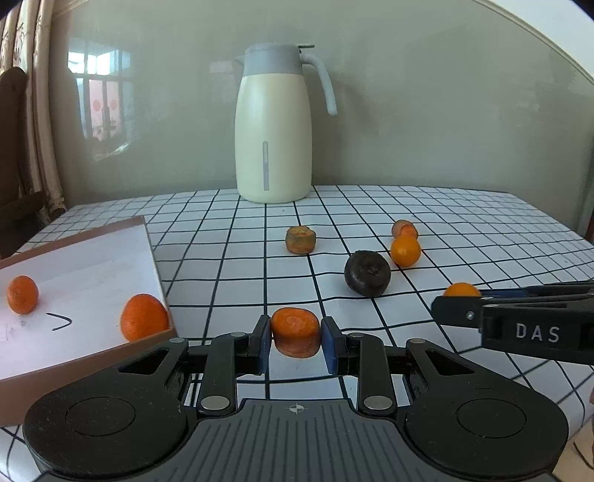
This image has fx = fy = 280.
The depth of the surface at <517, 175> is 0.597 m.
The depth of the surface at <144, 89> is 0.437 m.
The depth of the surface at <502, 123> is 0.525 m.
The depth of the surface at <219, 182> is 0.553 m.
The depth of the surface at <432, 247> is 0.323 m.
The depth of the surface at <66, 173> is 0.486 m.
